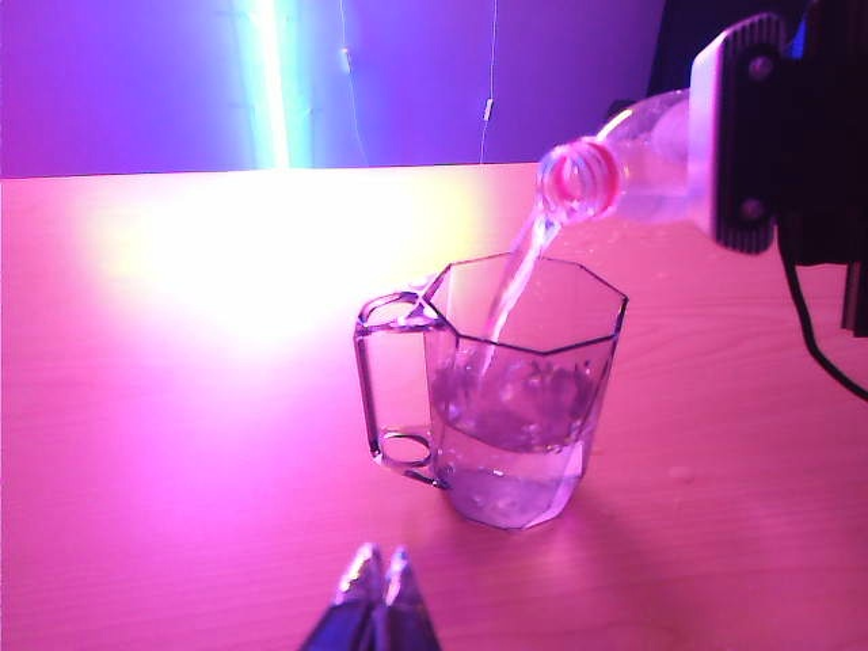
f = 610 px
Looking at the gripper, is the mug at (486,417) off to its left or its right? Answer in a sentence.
That's right.

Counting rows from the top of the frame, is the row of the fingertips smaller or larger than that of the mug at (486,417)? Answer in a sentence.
The row number is larger for the fingertips.

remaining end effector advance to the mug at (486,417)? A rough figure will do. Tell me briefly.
Close to 13 cm.

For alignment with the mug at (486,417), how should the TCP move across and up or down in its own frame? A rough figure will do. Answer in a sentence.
Move the gripper 2 cm right and 7 cm down.

